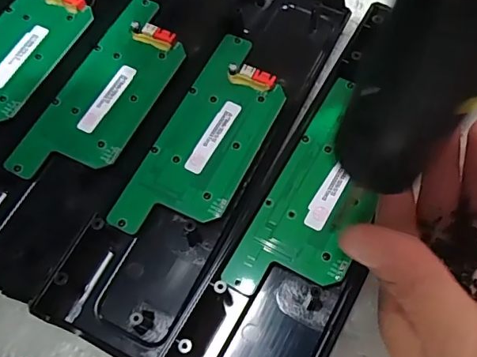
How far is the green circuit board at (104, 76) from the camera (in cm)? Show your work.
Endpoints: (156, 2), (20, 178)
Actual size ≈ 13.2 cm
Size in pixels = √((156 − 20)² + (178 − 2)²) = 222 px
Focal length ≈ 460 px
Depth = focal length × actual size / size in pixels = 460 × 13.2 / 222 = 27.4 cm
